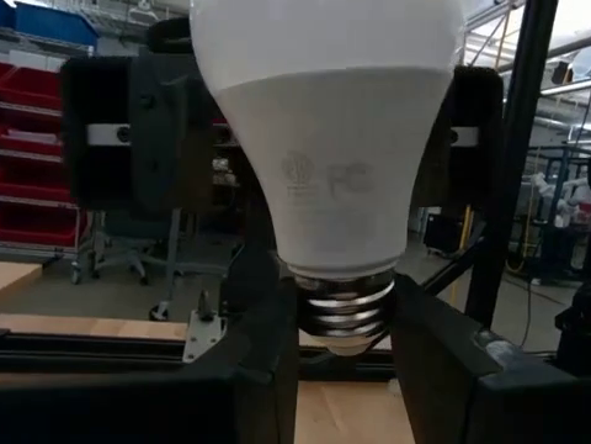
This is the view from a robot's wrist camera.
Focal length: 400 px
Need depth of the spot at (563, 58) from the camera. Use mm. 4444 mm
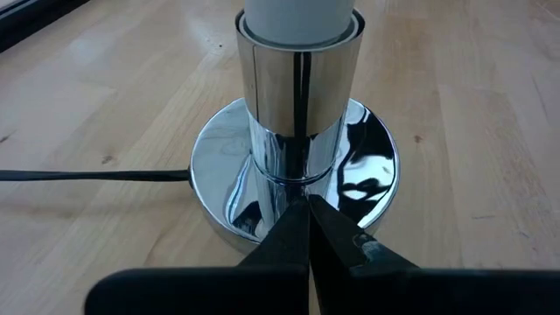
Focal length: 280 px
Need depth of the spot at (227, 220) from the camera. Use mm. 119 mm
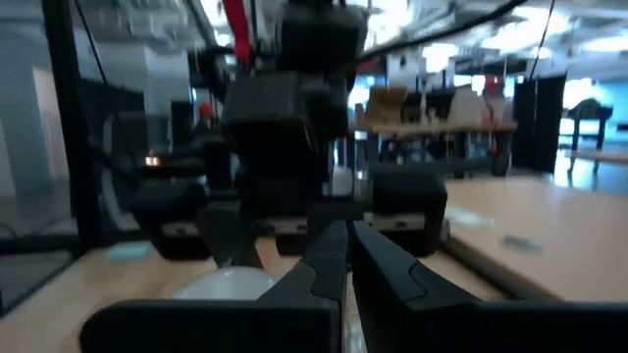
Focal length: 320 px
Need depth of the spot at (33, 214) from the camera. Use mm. 3603 mm
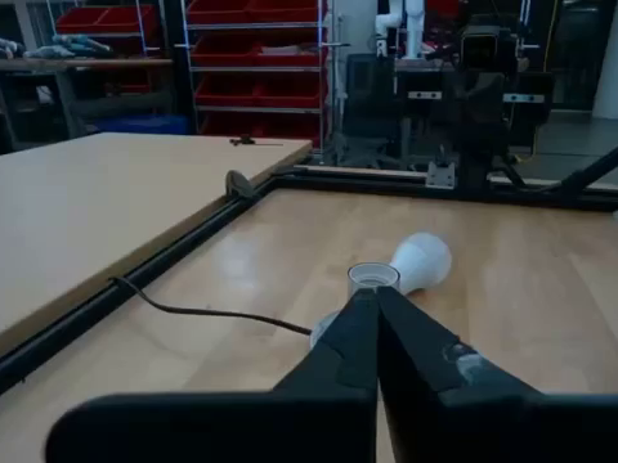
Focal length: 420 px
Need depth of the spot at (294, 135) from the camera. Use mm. 3831 mm
